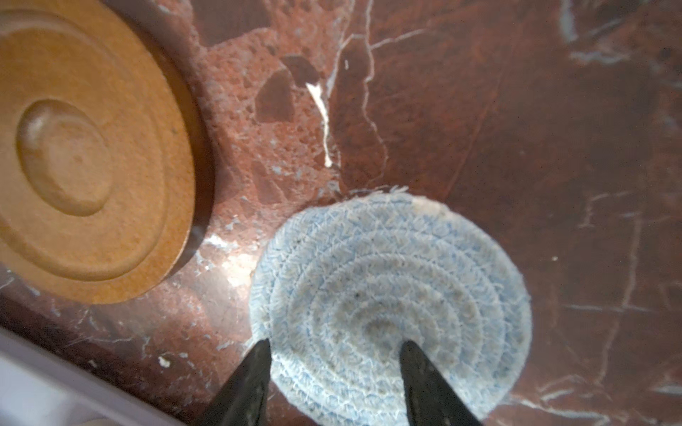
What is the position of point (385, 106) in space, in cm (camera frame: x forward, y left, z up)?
(8.1, -1.8, 3.4)

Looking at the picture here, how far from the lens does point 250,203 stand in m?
0.095

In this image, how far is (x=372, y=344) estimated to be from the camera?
0.097 meters

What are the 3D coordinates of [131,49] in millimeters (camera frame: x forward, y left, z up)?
(76, 63, 49)

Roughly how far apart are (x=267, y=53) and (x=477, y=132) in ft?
0.246

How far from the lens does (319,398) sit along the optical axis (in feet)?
0.342

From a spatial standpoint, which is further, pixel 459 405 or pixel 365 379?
pixel 365 379

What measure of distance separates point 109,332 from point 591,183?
0.692ft

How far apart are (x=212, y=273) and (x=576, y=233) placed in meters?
0.140

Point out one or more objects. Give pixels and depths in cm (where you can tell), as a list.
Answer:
- ridged amber coaster (81, 155): 9.2 cm
- grey-blue rope coaster (398, 294)

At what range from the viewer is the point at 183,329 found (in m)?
0.113

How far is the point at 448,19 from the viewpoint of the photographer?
0.074 meters

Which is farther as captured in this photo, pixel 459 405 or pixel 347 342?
pixel 347 342

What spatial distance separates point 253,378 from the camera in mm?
74

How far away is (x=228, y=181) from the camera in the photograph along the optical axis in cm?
9.4

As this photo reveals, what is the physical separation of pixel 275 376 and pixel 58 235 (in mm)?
106

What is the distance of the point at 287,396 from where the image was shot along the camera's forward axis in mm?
106

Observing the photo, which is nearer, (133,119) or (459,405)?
(459,405)
